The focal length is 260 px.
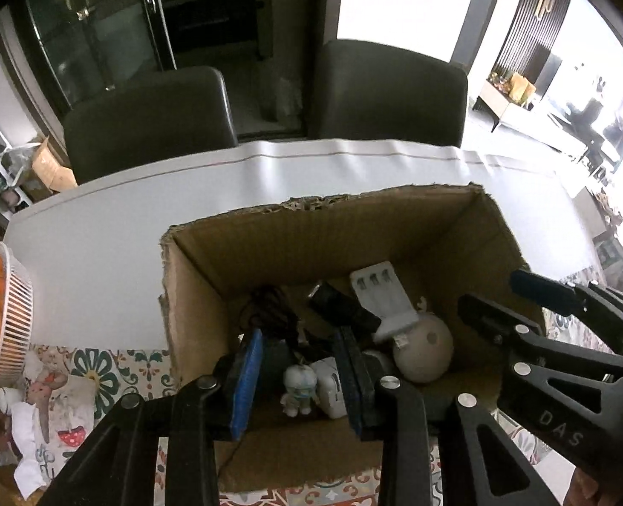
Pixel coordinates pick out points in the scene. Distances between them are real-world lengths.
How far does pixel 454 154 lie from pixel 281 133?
1.225m

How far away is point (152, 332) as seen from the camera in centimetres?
24.9

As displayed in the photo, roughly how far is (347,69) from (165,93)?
1.186 feet

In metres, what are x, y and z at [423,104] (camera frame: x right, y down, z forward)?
(0.266, -0.350, 0.506)

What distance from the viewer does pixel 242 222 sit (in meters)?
0.147

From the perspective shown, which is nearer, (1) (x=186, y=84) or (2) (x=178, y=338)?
(2) (x=178, y=338)

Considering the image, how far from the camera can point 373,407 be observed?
66mm

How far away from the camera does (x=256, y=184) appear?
34.7 cm

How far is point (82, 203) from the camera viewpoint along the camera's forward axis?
1.053 ft

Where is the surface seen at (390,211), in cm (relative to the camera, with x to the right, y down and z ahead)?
(5.5, -2.9, 17.3)

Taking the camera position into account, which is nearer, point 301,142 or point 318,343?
point 318,343

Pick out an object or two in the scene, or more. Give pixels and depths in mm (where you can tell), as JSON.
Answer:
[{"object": "small astronaut figurine", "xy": [299, 387], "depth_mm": 185}, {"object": "open cardboard box", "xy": [199, 277], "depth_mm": 181}, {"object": "table", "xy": [101, 234], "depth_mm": 298}, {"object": "white battery charger", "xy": [380, 294], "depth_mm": 250}, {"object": "basket", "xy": [18, 319]}]

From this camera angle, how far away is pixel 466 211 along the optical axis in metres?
0.196

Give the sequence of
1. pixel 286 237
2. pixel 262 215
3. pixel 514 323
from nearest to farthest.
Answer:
pixel 514 323
pixel 262 215
pixel 286 237

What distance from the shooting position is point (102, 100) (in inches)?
11.62

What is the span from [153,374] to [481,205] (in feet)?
1.180

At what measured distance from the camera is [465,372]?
20.5 cm

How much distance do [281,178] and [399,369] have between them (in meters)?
0.281
